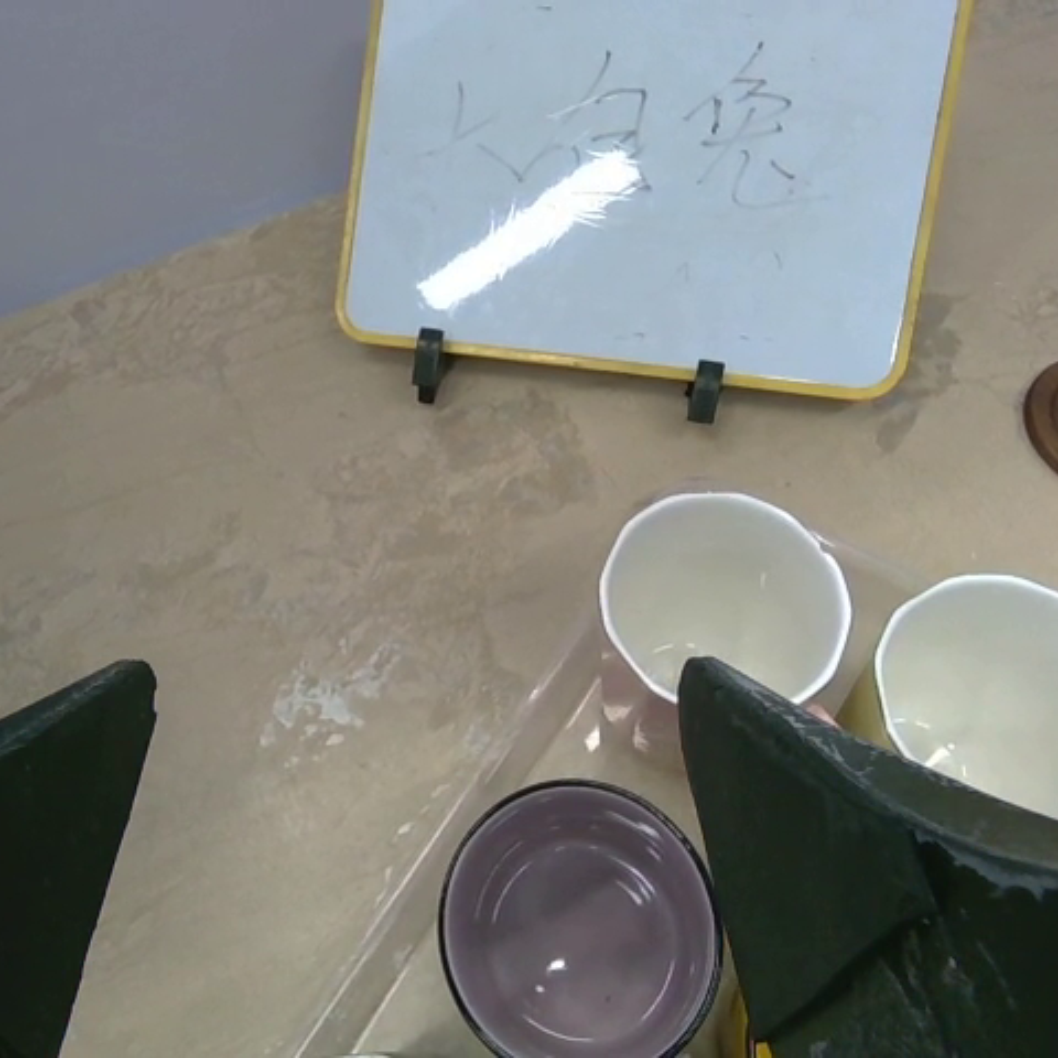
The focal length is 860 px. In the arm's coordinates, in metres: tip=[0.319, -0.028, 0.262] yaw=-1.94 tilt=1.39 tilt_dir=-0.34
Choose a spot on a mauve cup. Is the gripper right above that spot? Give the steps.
Mauve cup: pixel (583, 926)
Where the gripper would land: (505, 870)
Gap right in the picture ≈ 0.025 m
Gap up in the picture ≈ -0.016 m
Picture right, in the arm's axes = (cos(yaw), sin(yaw)) = (cos(-1.94), sin(-1.94)) = (-0.361, -0.933)
Picture up, in the arm's axes = (-sin(yaw), cos(yaw)) = (0.933, -0.361)
Move = gap right × picture right + gap up × picture up = 0.025 × (-0.361, -0.933) + (-0.016) × (0.933, -0.361) = (-0.024, -0.018) m
Target = tip + move = (0.319, -0.028) + (-0.024, -0.018) = (0.295, -0.046) m
Distance to move = √((-0.024)² + (-0.018)²) = 0.030 m
Lined up (within 0.02 m)? 0.030 ≥ 0.02, so no
